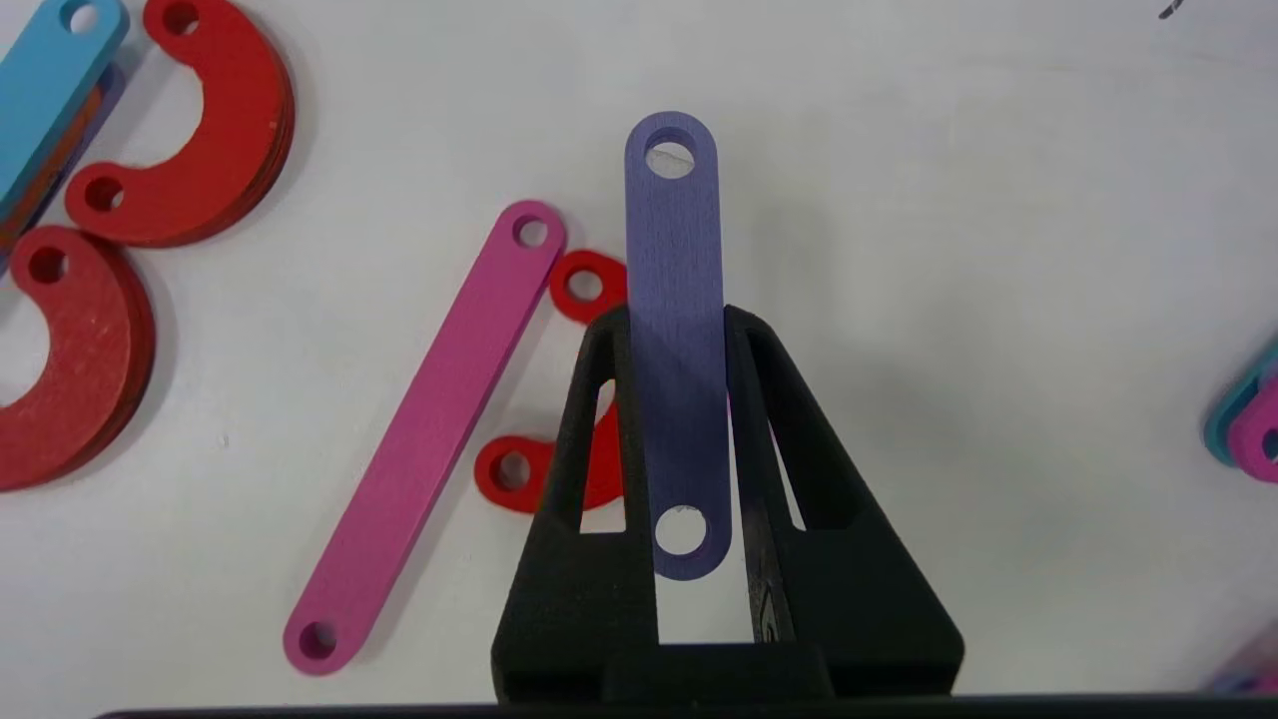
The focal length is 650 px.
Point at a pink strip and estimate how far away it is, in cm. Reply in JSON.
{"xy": [430, 429], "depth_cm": 16.3}
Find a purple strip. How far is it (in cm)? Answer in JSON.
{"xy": [673, 301], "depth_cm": 12.0}
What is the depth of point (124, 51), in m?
0.175
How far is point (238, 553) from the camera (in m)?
0.164
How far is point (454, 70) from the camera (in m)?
0.181
